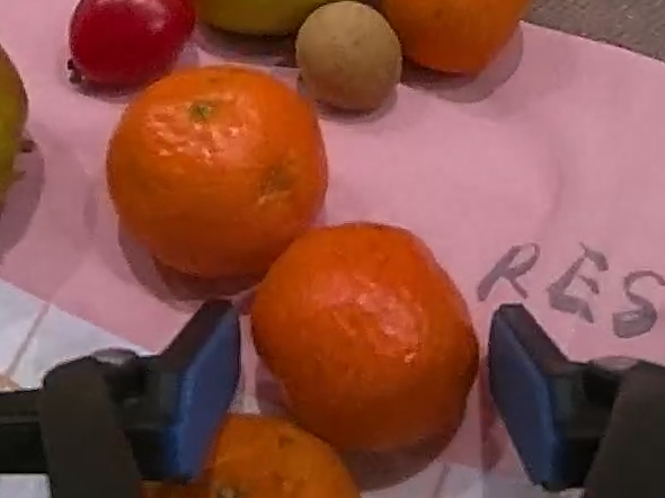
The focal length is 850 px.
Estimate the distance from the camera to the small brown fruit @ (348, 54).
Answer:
20.4 centimeters
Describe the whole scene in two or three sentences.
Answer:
Several fruits, including some that look like mandarins, a round tan one and a shiny red one, sit on or around a pink sheet with dark handwritten letters on it. Two dark jaws with blue inner pads reach in from the lower left and right, on either side of one of the orange fruits. Parts of a few more fruits show at the edges of the view.
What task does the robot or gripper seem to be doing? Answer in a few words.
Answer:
Picking up an orange fruit
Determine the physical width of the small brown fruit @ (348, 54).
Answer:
2.6 centimeters
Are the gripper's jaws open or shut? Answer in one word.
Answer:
Open
